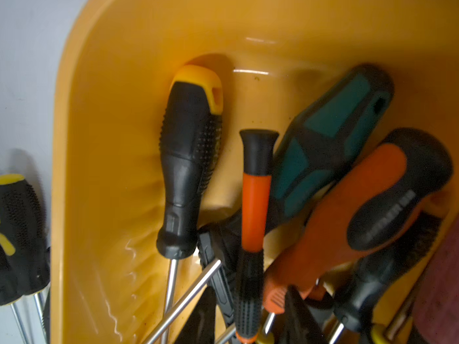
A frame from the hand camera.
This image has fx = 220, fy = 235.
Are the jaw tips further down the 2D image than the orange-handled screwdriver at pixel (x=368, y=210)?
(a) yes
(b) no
a

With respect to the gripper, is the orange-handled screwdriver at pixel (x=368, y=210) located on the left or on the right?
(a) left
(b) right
b

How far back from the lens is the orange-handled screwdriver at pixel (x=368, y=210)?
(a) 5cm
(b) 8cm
b

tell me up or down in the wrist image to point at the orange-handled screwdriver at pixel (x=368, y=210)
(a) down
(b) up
b

